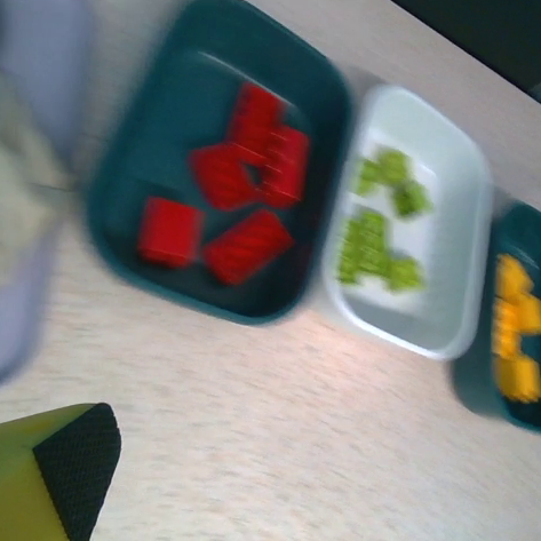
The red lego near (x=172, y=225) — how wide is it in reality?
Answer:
About 38 millimetres
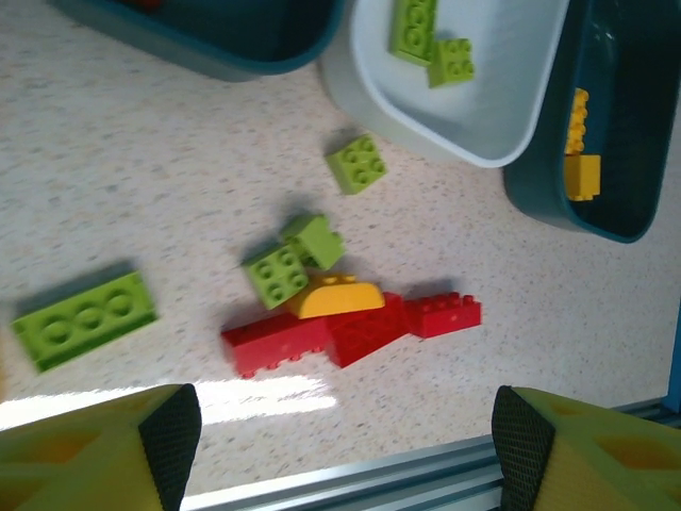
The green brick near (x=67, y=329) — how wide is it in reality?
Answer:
About 30 millimetres
